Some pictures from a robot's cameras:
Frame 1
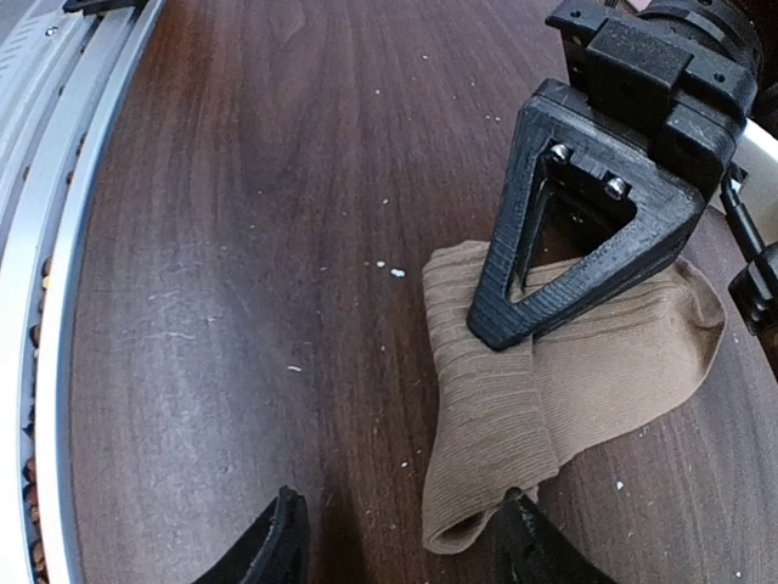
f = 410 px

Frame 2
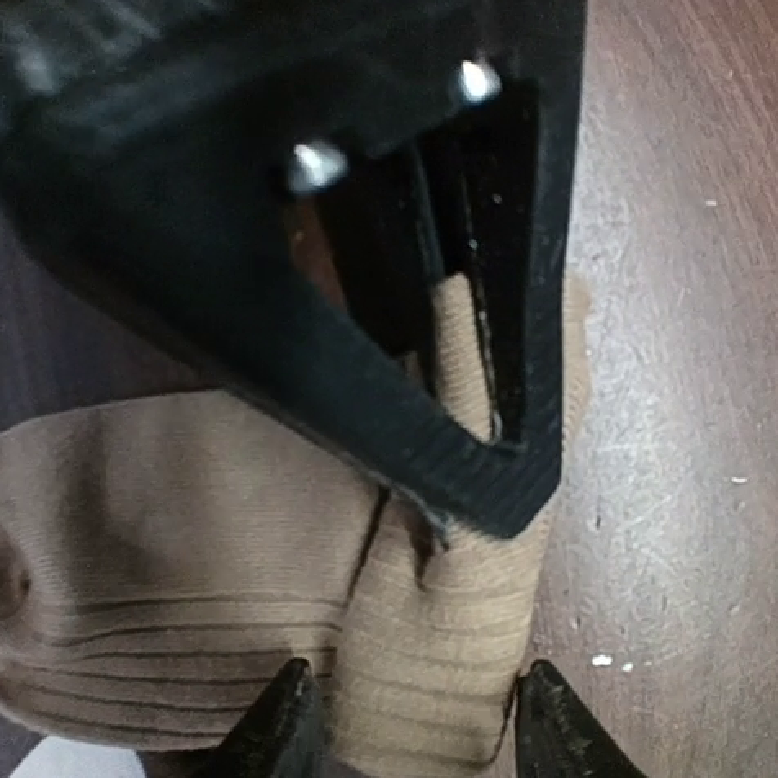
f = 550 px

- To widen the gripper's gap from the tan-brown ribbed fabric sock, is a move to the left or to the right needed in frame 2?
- Right.
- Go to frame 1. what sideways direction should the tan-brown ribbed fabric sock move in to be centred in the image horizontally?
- Left.
